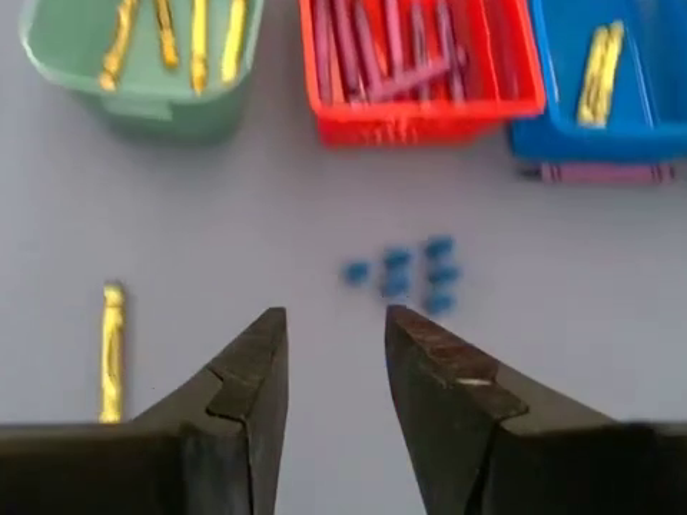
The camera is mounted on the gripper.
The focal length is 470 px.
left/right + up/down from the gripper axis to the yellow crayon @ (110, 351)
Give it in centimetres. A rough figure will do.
left by 10, then down by 7
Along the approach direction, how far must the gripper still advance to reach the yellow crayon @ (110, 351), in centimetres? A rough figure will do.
10
